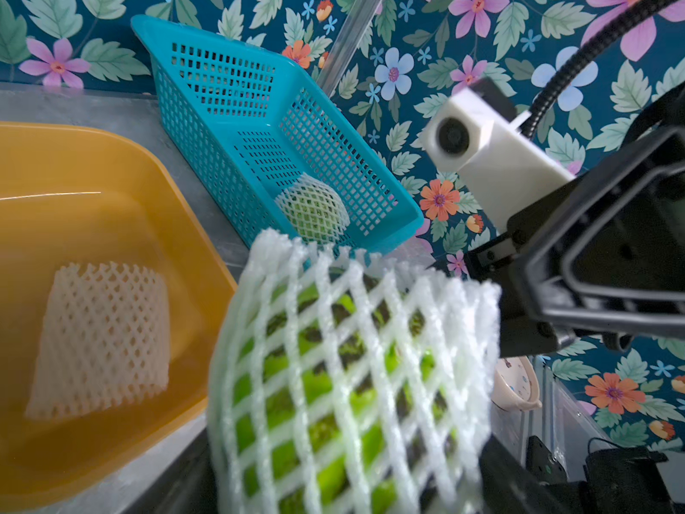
Query: Which has more distance from the camera: pixel x=395, y=203 or pixel x=46, y=171?
Result: pixel x=395, y=203
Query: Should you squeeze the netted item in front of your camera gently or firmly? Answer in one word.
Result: Gently
Query: What distance separates pixel x=54, y=73 from the camera? A rough figure will do.
Result: roughly 348 mm
Query: Let me know the depth of the blue basket located at x=228, y=111. A rough figure will do.
Result: roughly 463 mm
Query: distance from camera to pixel x=225, y=75? A rough figure will do.
Result: roughly 419 mm
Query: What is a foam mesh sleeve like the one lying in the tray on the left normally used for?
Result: Cushioning fruit against bruising
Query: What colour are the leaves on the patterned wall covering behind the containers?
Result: Mostly green
